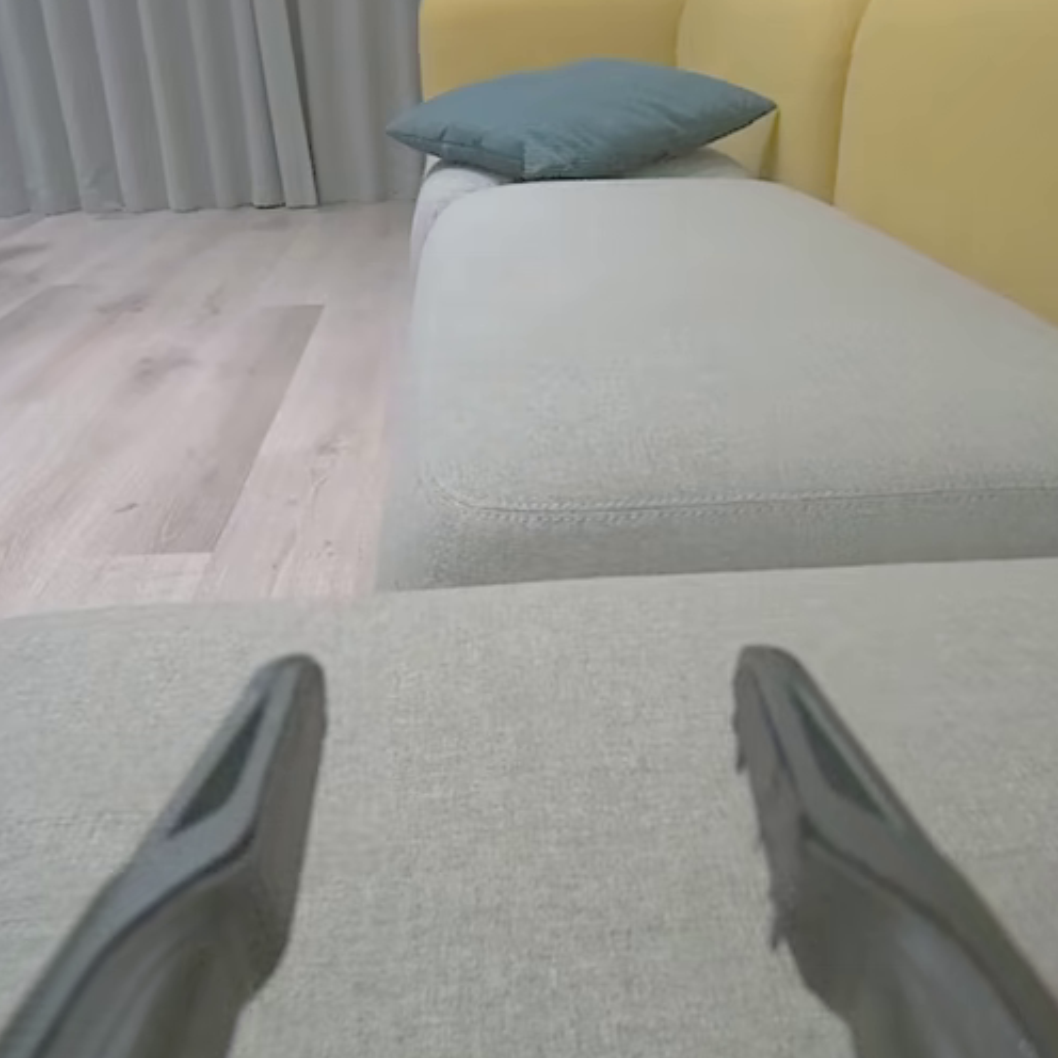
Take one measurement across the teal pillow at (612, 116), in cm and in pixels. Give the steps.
Actual size ≈ 63.0 cm
Opposite edges: (396, 138), (771, 100)
Size in the image = sqrt((771 - 396)^2 + (138 - 100)^2) = 377 px
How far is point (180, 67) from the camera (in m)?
3.349
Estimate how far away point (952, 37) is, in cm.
115.0
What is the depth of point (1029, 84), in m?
0.995
